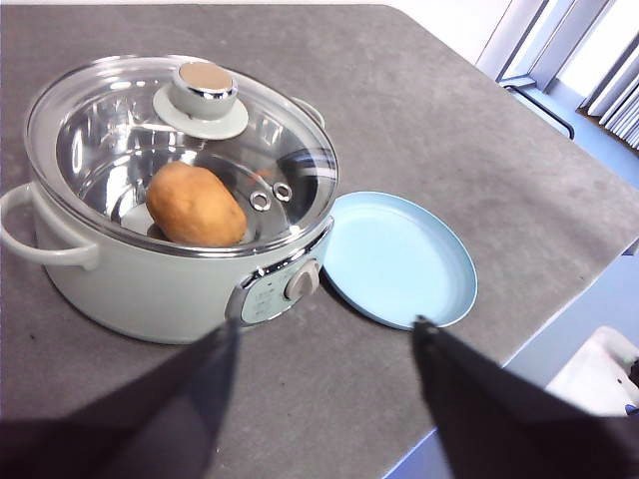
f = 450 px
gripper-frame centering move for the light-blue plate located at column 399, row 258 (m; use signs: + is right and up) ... 0.087, -0.139
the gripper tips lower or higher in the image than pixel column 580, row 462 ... higher
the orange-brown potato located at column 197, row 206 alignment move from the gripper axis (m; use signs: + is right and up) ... -0.105, -0.031
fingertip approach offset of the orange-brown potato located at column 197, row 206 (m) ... 0.240
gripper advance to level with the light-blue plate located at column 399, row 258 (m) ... 0.384
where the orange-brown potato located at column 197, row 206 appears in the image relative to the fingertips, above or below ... above
